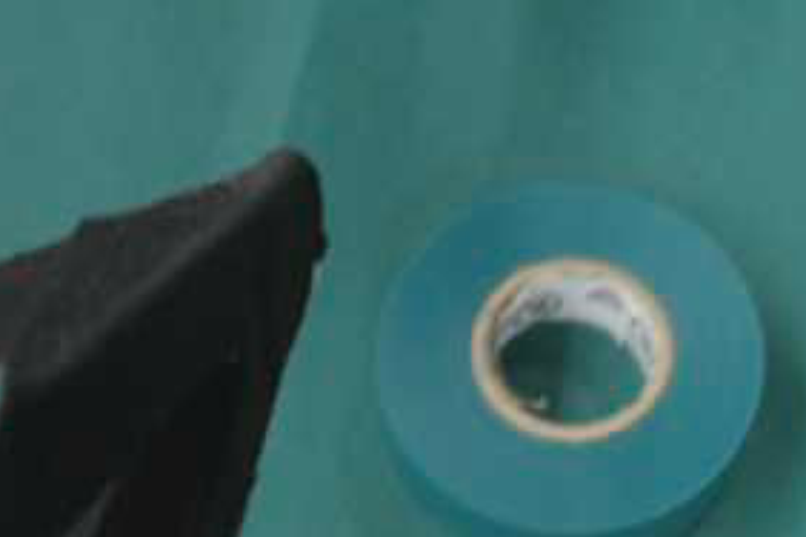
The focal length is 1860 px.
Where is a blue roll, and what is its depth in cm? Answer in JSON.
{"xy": [593, 489], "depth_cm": 32.7}
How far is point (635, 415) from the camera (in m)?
0.34
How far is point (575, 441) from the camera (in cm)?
33.2
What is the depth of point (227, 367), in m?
0.13
